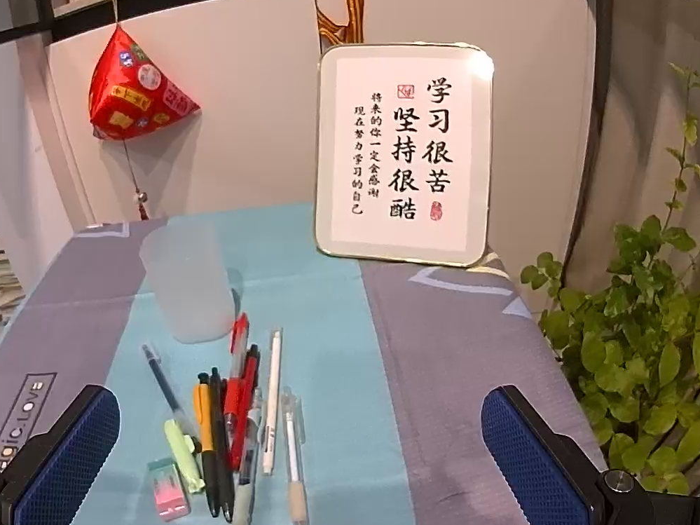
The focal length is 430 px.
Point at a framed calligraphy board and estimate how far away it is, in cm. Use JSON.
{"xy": [403, 155], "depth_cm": 44.3}
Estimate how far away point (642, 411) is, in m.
0.454
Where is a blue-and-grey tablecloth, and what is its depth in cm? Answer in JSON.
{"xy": [445, 380], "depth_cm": 32.6}
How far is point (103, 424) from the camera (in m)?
0.096
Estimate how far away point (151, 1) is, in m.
0.637
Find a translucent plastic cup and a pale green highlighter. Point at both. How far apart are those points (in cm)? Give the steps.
Translucent plastic cup: at (188, 283), depth: about 35.8 cm
Pale green highlighter: at (184, 446), depth: about 28.9 cm
Offset in the image plane: about 11.8 cm
Depth offset = 35.8 - 28.9 = 6.9 cm
Straight-line distance = sqrt(offset in the image plane^2 + depth offset^2) = sqrt(11.8^2 + 6.9^2) = 13.7 cm
